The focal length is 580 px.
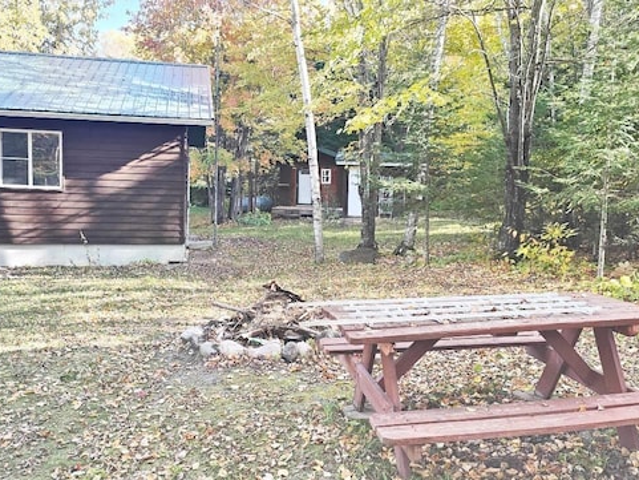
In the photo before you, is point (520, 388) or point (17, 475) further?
point (520, 388)

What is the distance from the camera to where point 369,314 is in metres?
3.77

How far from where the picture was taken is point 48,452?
3.94 metres

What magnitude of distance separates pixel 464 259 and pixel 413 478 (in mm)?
9195

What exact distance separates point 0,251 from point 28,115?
2826mm

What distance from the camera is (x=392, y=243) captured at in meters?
16.3

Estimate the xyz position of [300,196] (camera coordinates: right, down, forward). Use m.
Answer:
(-0.94, -2.23, 29.38)

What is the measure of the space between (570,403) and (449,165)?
8.90m

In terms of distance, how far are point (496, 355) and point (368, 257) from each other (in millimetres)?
7344

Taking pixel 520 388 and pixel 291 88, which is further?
pixel 291 88

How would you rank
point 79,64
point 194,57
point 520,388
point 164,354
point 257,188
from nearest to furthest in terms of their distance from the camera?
point 520,388
point 164,354
point 79,64
point 194,57
point 257,188

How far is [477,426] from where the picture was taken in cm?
303

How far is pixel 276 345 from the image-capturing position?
577cm

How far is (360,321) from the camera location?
3.54 meters

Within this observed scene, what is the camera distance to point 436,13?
11369mm

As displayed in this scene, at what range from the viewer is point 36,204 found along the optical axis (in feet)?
38.6

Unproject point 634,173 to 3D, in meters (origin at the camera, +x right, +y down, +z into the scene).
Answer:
(4.36, -0.92, 7.97)

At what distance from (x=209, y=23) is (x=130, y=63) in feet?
23.7

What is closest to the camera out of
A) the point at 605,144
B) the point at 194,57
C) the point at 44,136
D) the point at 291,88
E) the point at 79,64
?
the point at 605,144

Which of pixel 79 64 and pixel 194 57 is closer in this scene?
pixel 79 64

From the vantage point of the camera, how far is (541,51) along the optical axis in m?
11.3

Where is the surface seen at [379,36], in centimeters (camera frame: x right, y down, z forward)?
(105, -355, 1010)

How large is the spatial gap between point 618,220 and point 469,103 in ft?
14.4
